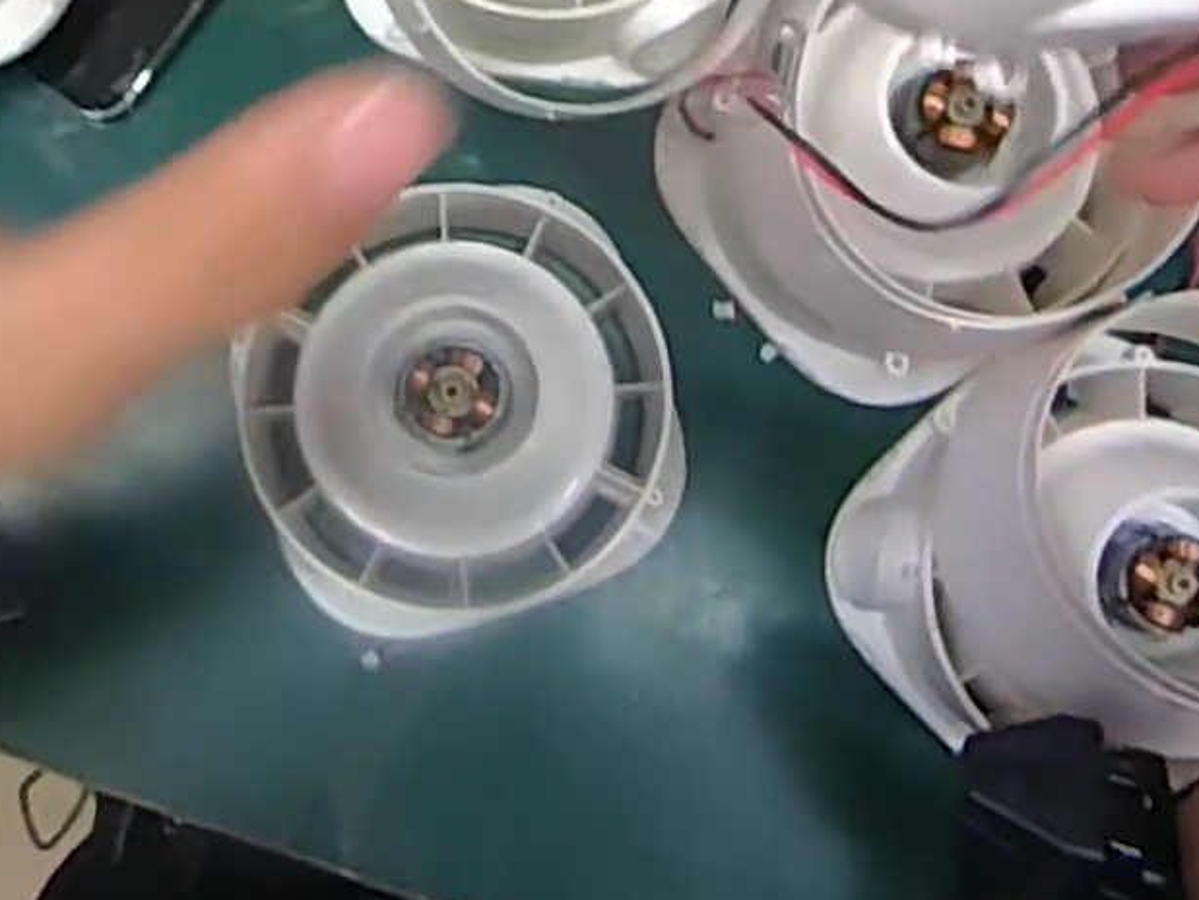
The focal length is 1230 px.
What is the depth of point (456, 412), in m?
0.35
